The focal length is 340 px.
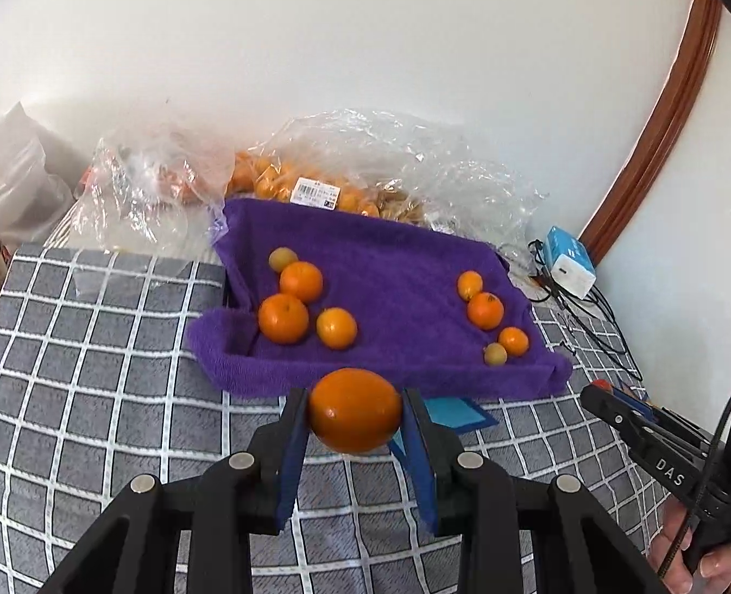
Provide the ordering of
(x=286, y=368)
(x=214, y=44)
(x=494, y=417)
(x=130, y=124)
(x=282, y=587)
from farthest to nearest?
(x=130, y=124) → (x=214, y=44) → (x=494, y=417) → (x=286, y=368) → (x=282, y=587)

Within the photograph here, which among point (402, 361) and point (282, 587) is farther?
point (402, 361)

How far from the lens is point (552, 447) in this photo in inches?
10.99

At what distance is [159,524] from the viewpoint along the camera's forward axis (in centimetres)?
5.2

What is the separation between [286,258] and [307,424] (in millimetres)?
224

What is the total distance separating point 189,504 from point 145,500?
1.1cm

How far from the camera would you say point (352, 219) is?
1.250ft

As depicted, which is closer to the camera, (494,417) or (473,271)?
(494,417)

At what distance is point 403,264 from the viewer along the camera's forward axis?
39.9cm

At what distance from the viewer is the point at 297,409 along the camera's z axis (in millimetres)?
100

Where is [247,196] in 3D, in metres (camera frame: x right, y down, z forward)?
(-0.156, -0.136, 0.412)

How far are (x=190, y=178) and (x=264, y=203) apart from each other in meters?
0.09

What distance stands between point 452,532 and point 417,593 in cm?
17.0

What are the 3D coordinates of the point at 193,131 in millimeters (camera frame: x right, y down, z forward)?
(-252, -250, 405)

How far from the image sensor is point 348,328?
0.27 m

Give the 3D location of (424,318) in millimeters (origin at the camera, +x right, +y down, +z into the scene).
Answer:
(61, 22, 344)

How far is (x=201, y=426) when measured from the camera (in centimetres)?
19.7

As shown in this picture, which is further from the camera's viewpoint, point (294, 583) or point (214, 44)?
point (214, 44)

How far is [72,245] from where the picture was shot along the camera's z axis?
0.23 meters

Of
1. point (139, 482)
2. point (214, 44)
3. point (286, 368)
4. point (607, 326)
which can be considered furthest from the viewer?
point (607, 326)

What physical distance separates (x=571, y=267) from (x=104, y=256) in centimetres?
67.1

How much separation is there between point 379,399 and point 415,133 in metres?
0.39

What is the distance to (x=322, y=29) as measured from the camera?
1.132 feet
